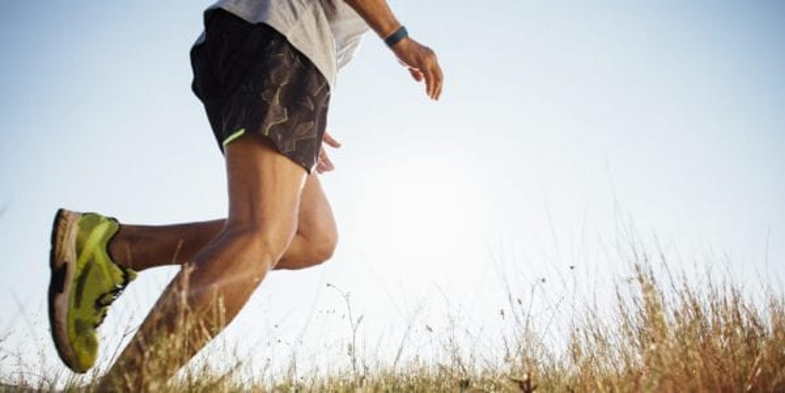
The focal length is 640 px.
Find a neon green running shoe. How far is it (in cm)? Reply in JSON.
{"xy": [82, 285], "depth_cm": 118.3}
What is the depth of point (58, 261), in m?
1.157
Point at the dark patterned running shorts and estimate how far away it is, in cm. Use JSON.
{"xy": [260, 87], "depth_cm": 112.9}
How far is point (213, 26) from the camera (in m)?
1.245
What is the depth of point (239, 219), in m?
1.082
